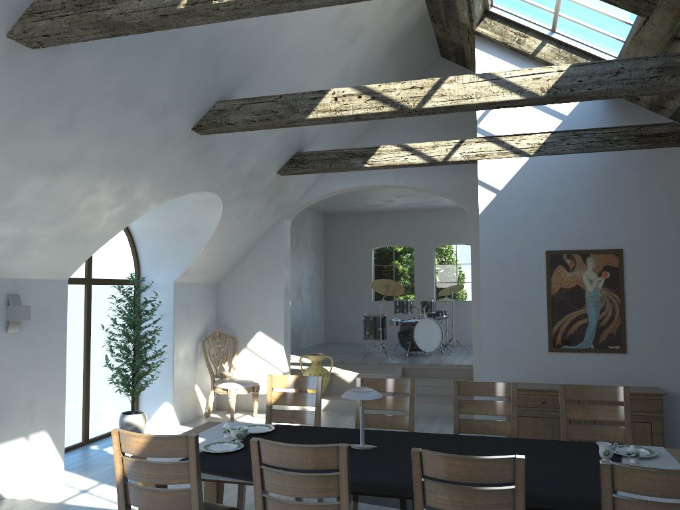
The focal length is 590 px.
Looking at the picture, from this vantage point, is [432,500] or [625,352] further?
[625,352]

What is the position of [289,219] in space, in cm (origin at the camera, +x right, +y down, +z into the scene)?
(-72, -51, 846)

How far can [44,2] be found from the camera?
125 inches

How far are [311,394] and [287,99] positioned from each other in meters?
2.42

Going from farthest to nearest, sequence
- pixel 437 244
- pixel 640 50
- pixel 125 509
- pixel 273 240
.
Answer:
1. pixel 437 244
2. pixel 273 240
3. pixel 640 50
4. pixel 125 509

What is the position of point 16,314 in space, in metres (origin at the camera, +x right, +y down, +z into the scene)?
(-2.69, 0.49, 4.89)

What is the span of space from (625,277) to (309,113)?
141 inches

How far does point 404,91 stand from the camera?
15.2 ft

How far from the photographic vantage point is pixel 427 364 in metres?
9.44

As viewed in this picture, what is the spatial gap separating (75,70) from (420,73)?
16.5 ft

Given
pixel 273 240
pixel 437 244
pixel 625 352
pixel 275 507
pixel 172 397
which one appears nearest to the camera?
pixel 275 507

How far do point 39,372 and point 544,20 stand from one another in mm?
5924

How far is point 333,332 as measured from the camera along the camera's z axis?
527 inches

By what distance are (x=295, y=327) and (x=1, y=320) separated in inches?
279

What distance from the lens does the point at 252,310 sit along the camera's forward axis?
27.5 ft

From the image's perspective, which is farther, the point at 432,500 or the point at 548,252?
the point at 548,252

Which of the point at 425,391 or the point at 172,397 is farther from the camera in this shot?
the point at 425,391

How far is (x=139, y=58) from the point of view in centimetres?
406

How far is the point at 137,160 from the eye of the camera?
4949mm

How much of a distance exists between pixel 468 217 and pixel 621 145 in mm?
6699

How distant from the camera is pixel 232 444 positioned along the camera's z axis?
3.59 m

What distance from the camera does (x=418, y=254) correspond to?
510 inches

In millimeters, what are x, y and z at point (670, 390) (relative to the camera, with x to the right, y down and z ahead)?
(3229, 1321, 5755)
